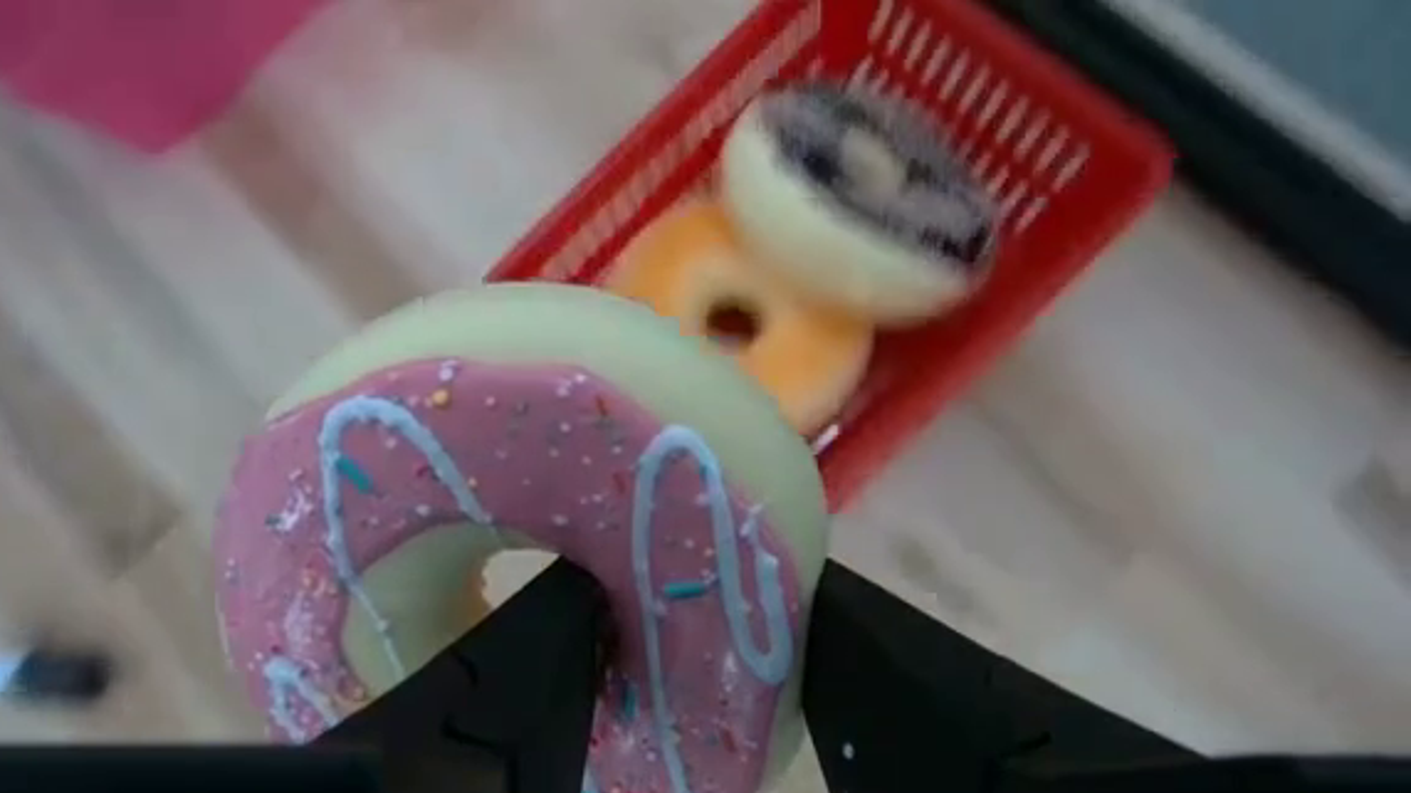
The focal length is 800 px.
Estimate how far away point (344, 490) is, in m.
0.09
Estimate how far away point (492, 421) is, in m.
0.09
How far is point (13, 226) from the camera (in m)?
0.33
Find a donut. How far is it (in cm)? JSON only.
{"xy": [858, 206], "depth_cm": 21.2}
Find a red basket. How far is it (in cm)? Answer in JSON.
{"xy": [1068, 159], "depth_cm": 21.3}
